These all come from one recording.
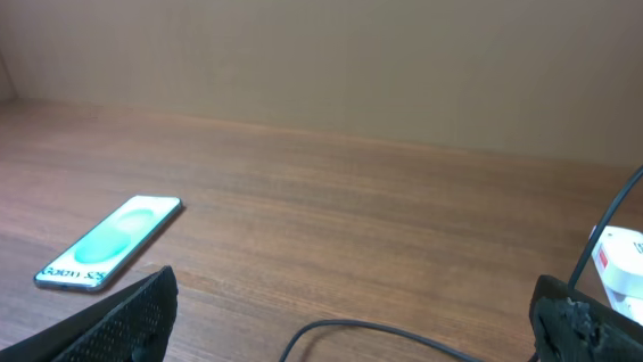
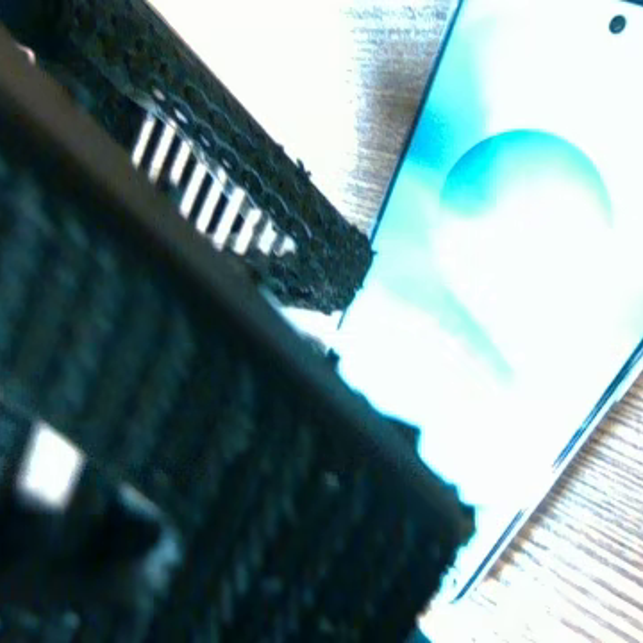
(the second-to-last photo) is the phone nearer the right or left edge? Left.
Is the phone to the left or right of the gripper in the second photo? Right.
